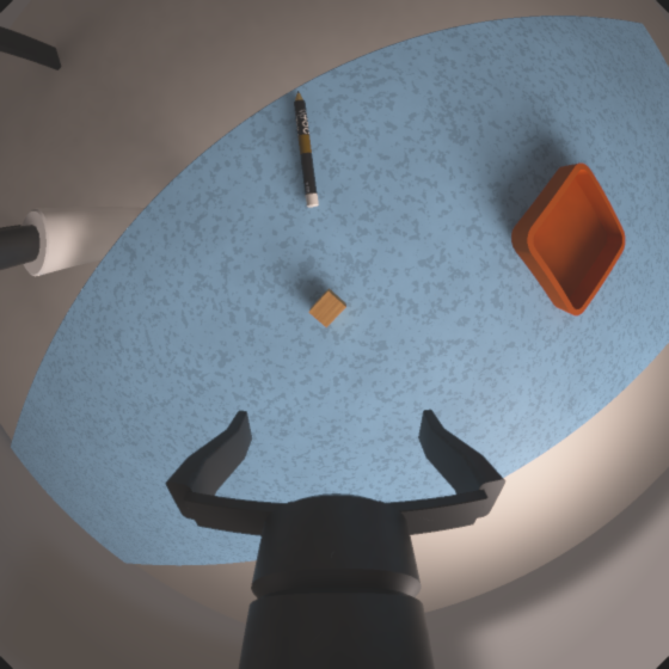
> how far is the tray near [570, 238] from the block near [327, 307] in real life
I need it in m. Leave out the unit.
0.261
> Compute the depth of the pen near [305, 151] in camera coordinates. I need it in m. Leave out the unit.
0.199
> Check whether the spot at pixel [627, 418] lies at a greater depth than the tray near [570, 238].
yes
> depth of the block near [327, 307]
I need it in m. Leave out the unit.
0.239
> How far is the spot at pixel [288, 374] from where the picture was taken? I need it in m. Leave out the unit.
0.278
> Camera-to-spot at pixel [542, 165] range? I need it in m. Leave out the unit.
0.196
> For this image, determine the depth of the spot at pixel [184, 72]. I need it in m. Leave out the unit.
0.786
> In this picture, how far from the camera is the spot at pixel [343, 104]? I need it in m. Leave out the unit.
0.191
